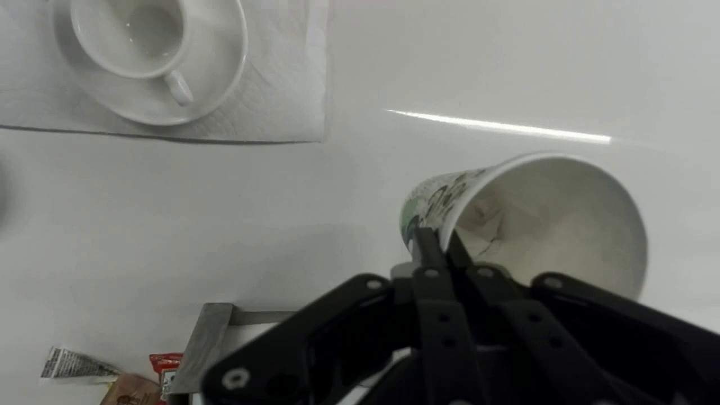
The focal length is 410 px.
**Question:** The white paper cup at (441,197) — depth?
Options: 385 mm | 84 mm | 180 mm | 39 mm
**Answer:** 180 mm

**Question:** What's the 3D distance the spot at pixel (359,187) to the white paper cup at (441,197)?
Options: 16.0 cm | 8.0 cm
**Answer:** 16.0 cm

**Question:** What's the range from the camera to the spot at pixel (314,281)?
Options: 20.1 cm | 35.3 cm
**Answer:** 35.3 cm

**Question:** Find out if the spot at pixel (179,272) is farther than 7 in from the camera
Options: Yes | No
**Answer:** Yes

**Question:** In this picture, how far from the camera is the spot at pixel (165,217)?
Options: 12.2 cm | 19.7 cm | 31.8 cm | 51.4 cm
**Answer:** 31.8 cm

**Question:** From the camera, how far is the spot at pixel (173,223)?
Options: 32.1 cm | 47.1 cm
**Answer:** 32.1 cm

